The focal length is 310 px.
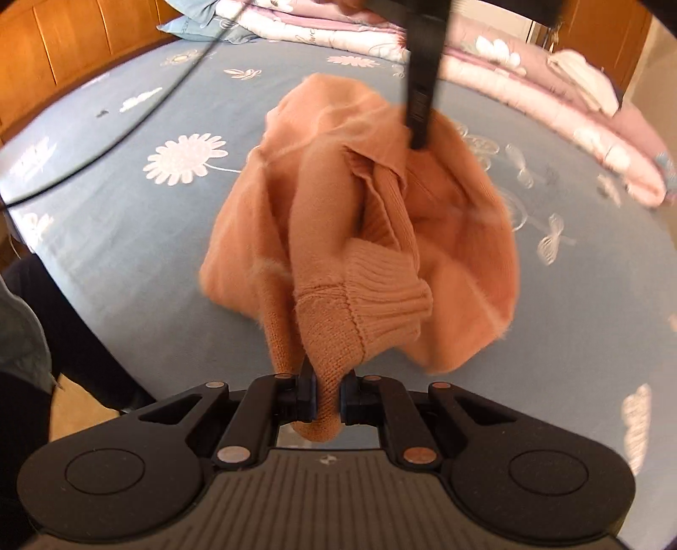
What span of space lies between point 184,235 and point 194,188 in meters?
0.09

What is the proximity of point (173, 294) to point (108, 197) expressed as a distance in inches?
10.33

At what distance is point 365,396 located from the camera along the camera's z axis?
97 millimetres

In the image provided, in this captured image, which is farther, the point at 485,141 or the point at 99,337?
the point at 485,141

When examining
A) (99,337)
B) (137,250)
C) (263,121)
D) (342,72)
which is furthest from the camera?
(342,72)

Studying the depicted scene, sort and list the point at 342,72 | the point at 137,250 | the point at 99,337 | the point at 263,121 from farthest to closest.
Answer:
the point at 342,72, the point at 263,121, the point at 137,250, the point at 99,337

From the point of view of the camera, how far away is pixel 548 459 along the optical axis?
4.8 cm

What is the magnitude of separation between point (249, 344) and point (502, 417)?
26.7 cm

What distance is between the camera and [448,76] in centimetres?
67.3

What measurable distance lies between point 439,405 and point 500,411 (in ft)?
0.06

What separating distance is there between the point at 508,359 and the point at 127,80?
1.27 metres

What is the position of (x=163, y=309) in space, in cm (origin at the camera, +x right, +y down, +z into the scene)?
(-19.1, 1.9, 31.4)

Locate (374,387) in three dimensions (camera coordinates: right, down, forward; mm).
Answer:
(13, 30, 97)

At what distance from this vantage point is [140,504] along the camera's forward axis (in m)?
0.04

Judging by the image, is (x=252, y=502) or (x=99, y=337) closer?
(x=252, y=502)

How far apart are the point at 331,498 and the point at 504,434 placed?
4.1 cm

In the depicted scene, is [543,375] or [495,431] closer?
[495,431]

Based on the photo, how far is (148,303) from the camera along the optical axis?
31.7 cm

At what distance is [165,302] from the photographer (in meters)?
0.32

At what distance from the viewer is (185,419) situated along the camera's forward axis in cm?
6.6

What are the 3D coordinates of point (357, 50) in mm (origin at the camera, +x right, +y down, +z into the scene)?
(69, -727, 746)

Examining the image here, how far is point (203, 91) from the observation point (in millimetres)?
606

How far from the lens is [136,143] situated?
489 mm
